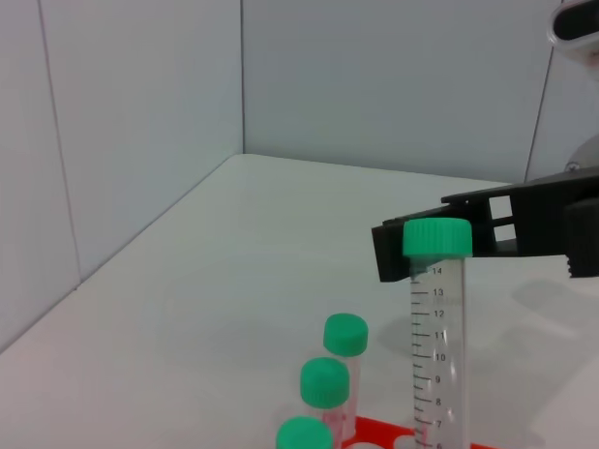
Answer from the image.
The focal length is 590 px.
> What distance is pixel (442, 78) from the camera at? Don't use digits.
Seventy-two centimetres.
> checking depth order, pixel (501, 366) or pixel (74, 415) nearer the camera?
Pixel (74, 415).
> Which sits further from the lens, pixel (517, 41) or pixel (43, 75)?
Pixel (517, 41).
> whats closer to the camera pixel (153, 262) or pixel (47, 363)
Pixel (47, 363).
